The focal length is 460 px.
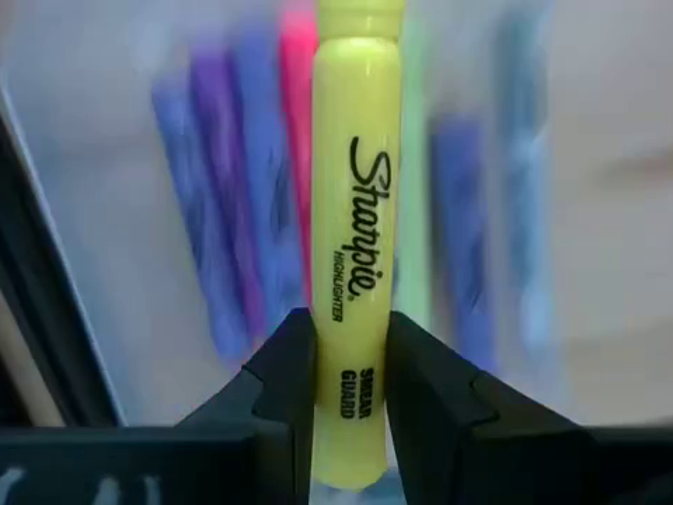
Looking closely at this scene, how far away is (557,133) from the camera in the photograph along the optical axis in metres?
0.19

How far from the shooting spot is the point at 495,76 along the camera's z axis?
0.599 ft

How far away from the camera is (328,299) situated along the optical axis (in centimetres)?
8.8

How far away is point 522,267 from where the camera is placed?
8.01 inches

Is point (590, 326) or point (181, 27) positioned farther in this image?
point (590, 326)

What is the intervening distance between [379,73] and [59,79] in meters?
0.17

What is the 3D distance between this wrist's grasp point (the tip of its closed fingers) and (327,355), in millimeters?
20

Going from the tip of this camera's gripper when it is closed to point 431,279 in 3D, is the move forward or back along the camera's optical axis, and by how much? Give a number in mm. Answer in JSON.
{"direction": "forward", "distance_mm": 85}

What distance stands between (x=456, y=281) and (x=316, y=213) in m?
0.11

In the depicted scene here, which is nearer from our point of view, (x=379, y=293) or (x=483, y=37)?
(x=379, y=293)

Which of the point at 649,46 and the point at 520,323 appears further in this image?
the point at 520,323

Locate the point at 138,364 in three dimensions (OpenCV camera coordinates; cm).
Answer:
(-10.2, 5.7, 22.7)

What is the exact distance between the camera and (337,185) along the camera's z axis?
0.08 metres

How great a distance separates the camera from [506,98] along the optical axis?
184 mm

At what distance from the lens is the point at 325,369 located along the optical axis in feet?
0.30

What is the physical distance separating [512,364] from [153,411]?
0.602ft

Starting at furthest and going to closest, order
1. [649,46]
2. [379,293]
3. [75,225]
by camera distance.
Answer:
[75,225]
[649,46]
[379,293]

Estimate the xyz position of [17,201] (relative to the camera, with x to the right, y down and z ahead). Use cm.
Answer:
(-14.5, -2.3, 19.7)

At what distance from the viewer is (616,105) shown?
0.18 meters

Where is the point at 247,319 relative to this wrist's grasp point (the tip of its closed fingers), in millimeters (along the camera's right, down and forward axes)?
(-42, 8, 83)

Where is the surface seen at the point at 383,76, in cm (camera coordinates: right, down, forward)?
(0.8, -3.1, 8.0)

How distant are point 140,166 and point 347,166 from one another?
0.489 ft

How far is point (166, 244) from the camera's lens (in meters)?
0.21

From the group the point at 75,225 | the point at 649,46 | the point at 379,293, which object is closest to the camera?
the point at 379,293

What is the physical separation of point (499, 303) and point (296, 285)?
96mm

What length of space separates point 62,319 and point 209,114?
0.13m

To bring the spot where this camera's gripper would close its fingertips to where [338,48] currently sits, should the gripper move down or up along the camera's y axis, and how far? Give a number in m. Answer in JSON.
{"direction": "up", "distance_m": 0.056}
